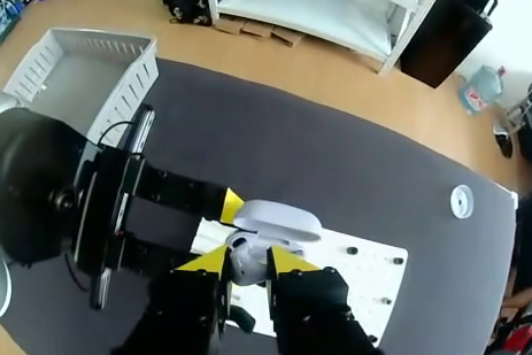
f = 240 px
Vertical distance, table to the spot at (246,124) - 0.0 cm
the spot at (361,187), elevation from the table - 0.0 cm
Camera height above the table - 31.6 cm
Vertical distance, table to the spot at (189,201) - 18.0 cm
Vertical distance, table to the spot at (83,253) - 19.3 cm
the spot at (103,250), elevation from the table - 19.1 cm
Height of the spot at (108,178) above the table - 19.5 cm
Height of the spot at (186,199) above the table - 18.0 cm
